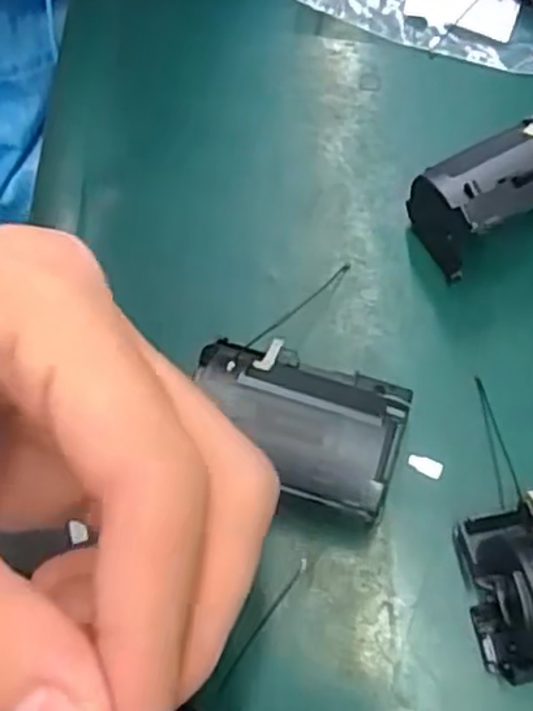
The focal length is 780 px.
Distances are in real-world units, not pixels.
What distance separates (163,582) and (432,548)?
15.0 centimetres

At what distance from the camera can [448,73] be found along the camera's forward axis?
32.8cm

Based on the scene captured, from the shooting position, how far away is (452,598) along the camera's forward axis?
0.25 metres

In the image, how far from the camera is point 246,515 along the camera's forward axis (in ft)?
0.48

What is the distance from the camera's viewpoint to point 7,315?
13.4 centimetres

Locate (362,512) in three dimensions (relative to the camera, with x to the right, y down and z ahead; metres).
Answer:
(0.029, 0.044, 0.228)

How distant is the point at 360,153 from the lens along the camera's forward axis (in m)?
0.31

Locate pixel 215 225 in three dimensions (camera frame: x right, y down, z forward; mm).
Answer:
(-19, -53, 306)

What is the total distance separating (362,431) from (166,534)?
0.11 metres

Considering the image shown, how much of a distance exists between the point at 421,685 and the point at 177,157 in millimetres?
216

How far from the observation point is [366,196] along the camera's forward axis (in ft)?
1.00

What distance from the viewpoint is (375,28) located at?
336mm

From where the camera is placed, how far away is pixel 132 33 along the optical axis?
1.161 ft

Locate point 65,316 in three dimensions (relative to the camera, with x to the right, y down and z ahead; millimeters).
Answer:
(-33, -7, 136)

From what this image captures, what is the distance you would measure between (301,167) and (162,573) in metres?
0.22

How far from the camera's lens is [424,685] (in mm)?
239

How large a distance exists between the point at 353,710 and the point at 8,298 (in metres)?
0.17
